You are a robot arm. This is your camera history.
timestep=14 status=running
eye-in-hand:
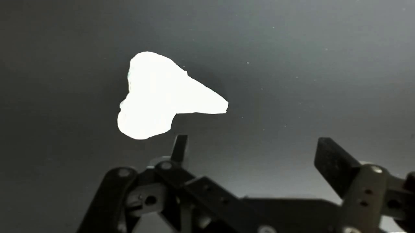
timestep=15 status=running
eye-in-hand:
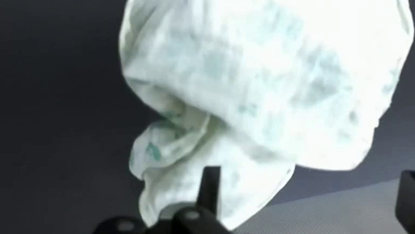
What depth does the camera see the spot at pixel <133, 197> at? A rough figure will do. 476 mm
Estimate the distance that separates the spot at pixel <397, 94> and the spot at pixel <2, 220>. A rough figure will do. 479 mm
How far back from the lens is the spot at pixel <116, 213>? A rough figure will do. 485 mm
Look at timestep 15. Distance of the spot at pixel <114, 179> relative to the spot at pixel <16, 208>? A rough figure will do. 117 mm
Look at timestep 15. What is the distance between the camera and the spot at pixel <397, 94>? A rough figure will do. 441 mm
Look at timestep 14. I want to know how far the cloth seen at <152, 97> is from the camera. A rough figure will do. 463 mm
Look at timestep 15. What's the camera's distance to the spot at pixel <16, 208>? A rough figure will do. 466 mm
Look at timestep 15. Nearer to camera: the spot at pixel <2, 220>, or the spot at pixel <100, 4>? The spot at pixel <100, 4>
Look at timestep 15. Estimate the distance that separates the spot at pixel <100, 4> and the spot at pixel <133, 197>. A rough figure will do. 226 mm
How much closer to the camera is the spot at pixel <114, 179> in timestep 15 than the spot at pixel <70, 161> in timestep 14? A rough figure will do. 89 mm
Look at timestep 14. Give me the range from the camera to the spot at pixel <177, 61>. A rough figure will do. 446 mm
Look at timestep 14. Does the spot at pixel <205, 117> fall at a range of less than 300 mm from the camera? No
